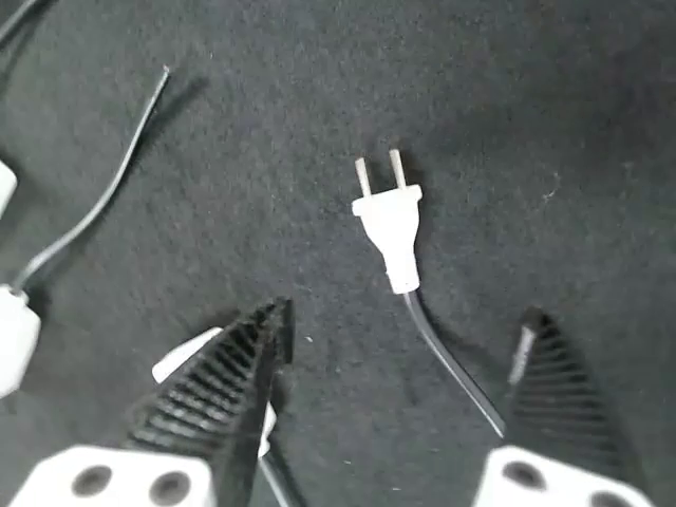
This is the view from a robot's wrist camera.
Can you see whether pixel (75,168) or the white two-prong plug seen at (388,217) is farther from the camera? pixel (75,168)
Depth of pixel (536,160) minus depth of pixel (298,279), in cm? approximately -3.2 centimeters
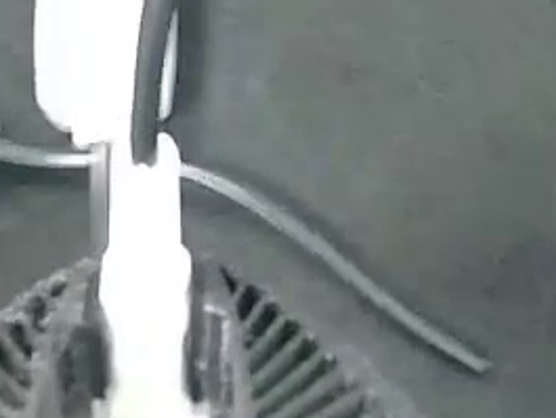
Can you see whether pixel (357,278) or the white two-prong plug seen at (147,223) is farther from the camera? pixel (357,278)
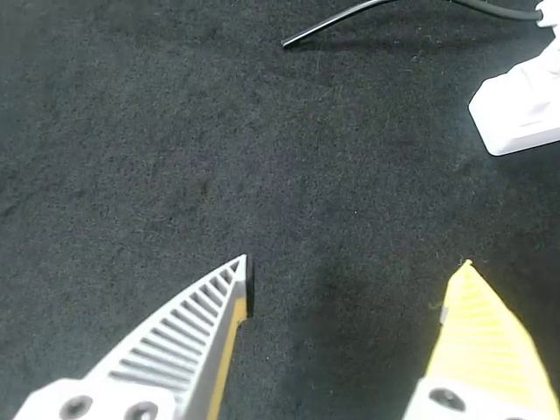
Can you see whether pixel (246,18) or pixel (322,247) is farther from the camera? pixel (246,18)
